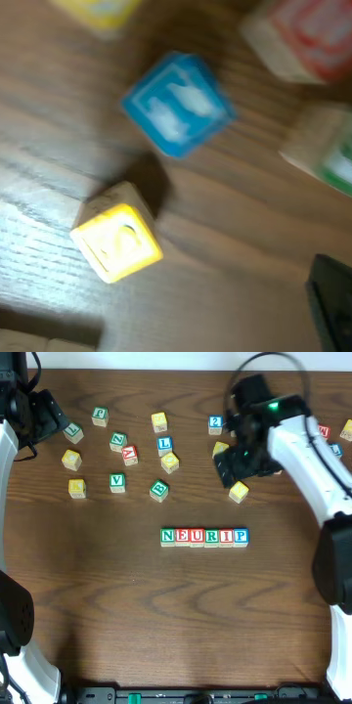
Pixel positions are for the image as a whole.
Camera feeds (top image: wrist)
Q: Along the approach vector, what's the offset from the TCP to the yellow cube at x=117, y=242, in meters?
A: 0.040 meters
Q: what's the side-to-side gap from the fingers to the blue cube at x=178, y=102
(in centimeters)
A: 1.5 centimeters right
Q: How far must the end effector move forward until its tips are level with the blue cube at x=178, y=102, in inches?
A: 2.0 inches
